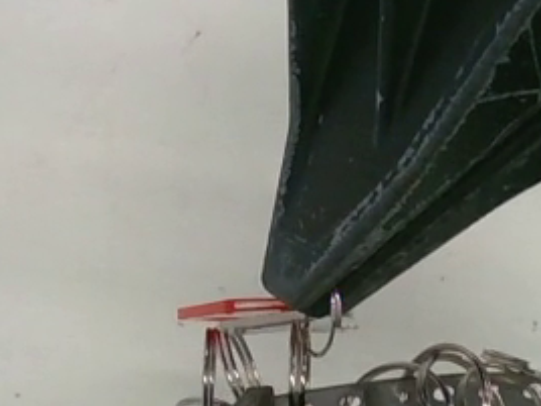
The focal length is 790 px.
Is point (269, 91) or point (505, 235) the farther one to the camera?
point (269, 91)

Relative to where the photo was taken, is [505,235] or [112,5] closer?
[505,235]

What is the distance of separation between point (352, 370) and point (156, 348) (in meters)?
0.069

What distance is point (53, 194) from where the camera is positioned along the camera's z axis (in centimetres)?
32.1

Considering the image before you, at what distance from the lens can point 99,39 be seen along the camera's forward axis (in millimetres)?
381

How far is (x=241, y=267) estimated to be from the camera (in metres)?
0.299

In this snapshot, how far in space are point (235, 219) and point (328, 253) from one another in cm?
19.8

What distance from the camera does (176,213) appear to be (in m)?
0.315

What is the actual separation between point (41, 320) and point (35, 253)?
0.099ft

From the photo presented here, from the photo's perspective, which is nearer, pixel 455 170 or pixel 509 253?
pixel 455 170

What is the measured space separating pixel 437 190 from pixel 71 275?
0.216 meters

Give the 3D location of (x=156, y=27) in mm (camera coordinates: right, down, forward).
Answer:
(-53, -81, 387)

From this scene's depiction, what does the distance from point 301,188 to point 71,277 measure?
7.42 inches

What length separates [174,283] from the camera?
29.4cm

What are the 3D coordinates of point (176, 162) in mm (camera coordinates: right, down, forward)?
(-38, -16, 332)

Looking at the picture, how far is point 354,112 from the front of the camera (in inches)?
4.64

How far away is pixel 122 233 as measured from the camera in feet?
1.012

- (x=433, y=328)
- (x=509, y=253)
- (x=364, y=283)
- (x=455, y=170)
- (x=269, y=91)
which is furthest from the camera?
(x=269, y=91)

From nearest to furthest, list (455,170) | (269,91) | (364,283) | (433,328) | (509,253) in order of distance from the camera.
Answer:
(455,170)
(364,283)
(433,328)
(509,253)
(269,91)

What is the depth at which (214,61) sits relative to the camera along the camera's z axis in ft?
1.223

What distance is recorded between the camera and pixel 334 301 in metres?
0.125

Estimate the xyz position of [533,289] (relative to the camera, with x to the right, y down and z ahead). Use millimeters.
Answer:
(100, 33, 293)

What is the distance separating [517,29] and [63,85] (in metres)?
0.303
